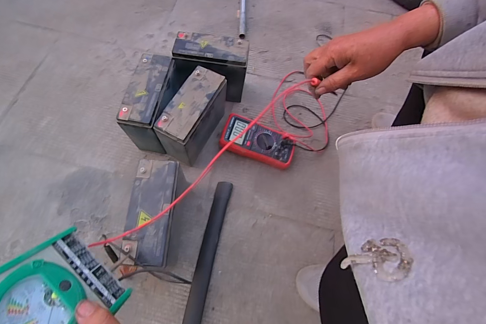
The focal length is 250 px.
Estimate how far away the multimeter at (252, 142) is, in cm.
62.4
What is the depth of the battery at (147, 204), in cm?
49.0
